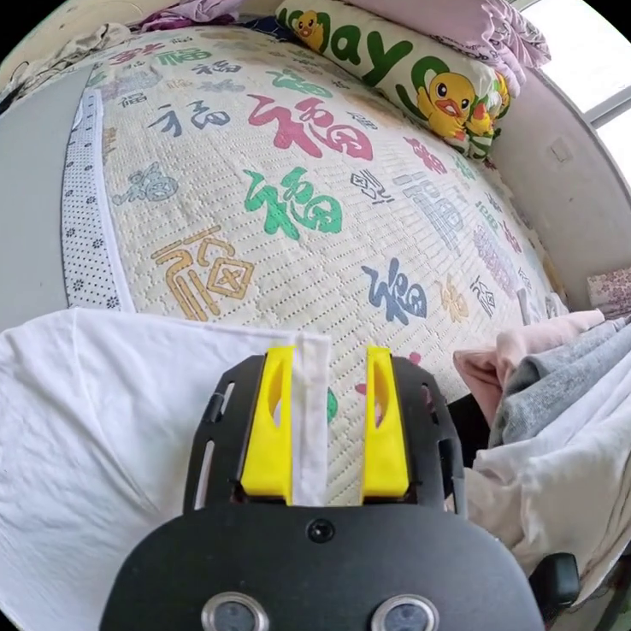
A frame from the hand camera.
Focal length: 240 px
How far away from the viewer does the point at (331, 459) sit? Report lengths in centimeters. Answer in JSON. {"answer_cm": 18.1}
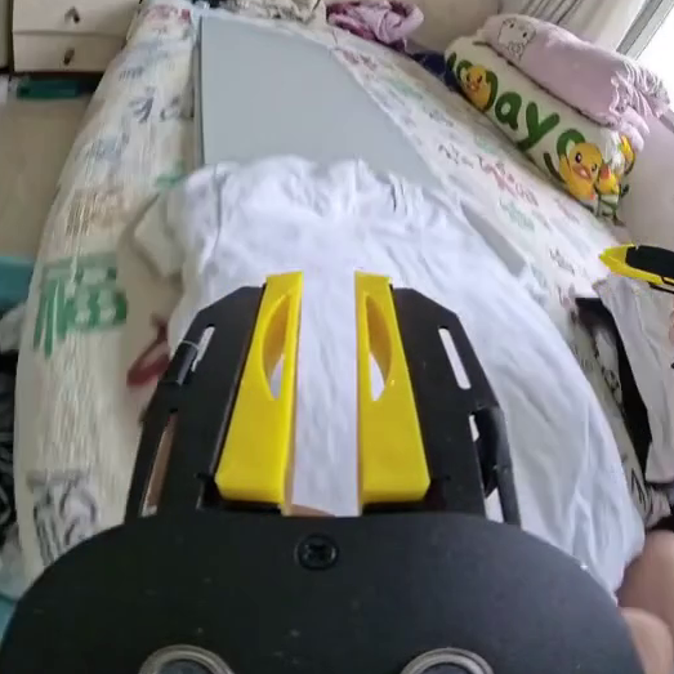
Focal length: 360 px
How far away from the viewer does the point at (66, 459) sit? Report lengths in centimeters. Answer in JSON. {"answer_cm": 21.8}
